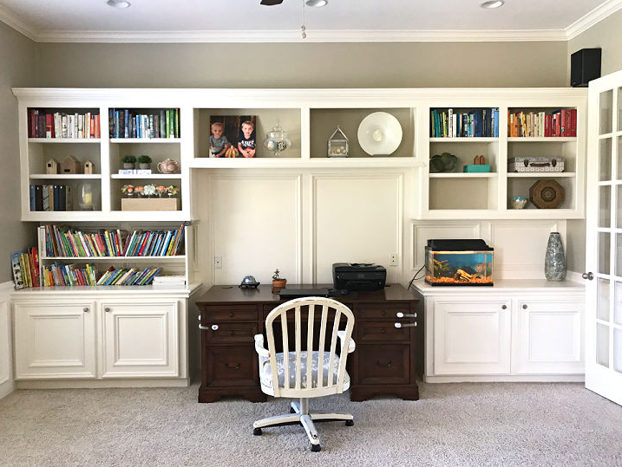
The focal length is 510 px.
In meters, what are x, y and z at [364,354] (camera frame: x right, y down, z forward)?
(0.38, 0.86, 3.62)

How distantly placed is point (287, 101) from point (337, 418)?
2312 mm

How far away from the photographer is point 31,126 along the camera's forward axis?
3.94m

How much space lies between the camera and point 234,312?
11.8 feet

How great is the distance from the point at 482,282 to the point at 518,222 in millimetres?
719

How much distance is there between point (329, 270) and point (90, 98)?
7.55 feet

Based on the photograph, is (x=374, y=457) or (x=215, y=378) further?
(x=215, y=378)

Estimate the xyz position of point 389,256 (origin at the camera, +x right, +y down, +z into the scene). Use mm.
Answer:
(653, 189, 4299)

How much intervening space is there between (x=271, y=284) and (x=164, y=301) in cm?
89

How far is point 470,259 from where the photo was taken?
3955mm

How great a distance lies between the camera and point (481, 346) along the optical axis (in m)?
3.90

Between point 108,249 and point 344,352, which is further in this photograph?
point 108,249

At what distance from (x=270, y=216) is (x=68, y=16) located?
2121 mm

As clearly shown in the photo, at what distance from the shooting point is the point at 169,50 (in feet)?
13.8

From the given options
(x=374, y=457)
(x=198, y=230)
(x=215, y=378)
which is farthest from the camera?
(x=198, y=230)

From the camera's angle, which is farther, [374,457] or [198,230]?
[198,230]

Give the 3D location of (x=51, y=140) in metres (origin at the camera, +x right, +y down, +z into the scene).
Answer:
(-1.99, -0.71, 3.93)

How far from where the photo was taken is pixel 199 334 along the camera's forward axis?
4.29 m

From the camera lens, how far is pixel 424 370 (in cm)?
397

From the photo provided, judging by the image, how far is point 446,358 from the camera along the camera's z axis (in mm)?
3881

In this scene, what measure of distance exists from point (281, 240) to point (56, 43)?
2436 millimetres

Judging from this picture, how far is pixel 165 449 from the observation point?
289cm

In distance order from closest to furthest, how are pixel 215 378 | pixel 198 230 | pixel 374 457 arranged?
pixel 374 457 < pixel 215 378 < pixel 198 230
